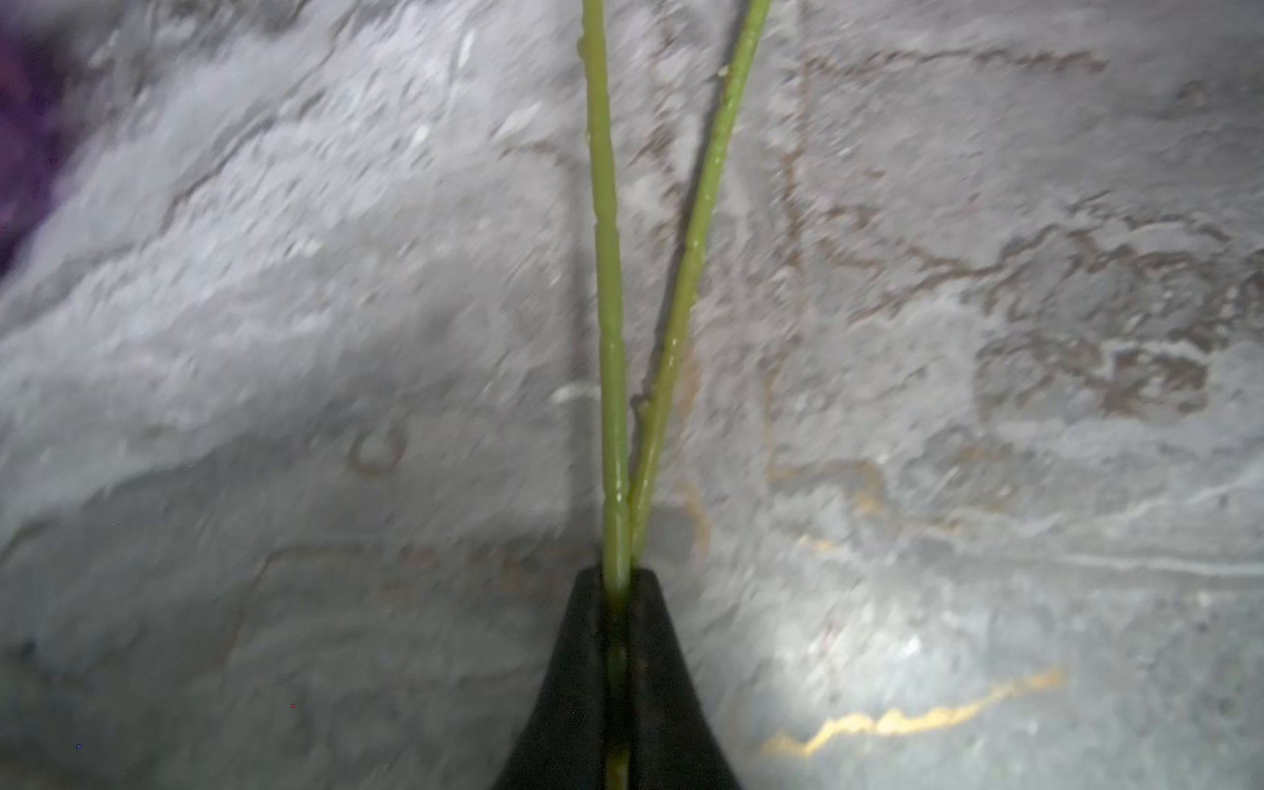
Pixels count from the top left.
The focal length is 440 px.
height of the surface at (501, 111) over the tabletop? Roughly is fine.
0 millimeters
